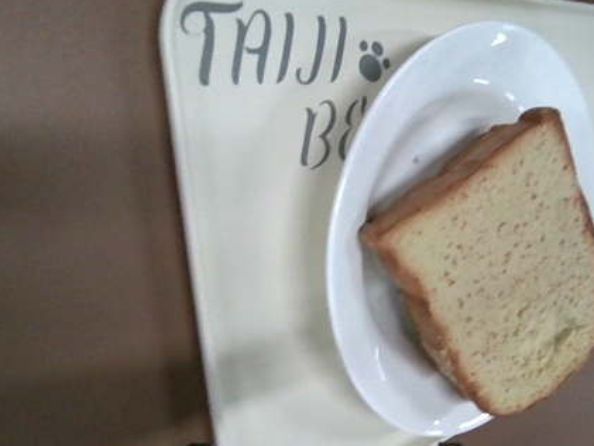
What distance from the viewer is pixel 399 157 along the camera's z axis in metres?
0.29

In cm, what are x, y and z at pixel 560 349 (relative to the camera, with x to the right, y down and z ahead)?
(14.5, 6.9, 28.2)

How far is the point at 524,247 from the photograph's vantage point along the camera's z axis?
0.861 ft

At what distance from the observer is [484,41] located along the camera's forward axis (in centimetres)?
26.9

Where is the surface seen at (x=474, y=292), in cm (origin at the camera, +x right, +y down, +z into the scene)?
(8.7, 3.4, 25.7)

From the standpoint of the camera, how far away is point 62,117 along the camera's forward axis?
0.663 feet

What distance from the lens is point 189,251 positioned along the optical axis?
22.9 centimetres

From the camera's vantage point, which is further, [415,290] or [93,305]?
[415,290]

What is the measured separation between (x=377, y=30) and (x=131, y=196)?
14.5cm

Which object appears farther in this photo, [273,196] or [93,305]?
[273,196]

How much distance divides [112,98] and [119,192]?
3.4 cm

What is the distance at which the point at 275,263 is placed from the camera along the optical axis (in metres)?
0.26

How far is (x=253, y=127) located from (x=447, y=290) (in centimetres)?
11.6

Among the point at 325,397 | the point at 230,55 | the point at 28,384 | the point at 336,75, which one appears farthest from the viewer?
the point at 325,397

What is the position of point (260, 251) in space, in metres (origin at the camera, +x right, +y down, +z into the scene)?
(-0.016, 0.014, 0.254)

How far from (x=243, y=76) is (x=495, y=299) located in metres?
0.16

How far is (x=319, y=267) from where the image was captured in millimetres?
275

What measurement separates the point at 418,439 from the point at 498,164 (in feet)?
0.60

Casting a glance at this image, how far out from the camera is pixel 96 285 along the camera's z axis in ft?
0.70

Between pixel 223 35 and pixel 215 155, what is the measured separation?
0.159ft

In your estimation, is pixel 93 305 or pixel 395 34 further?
pixel 395 34

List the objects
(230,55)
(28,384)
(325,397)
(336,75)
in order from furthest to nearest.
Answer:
(325,397)
(336,75)
(230,55)
(28,384)

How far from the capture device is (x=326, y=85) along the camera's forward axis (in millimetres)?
263
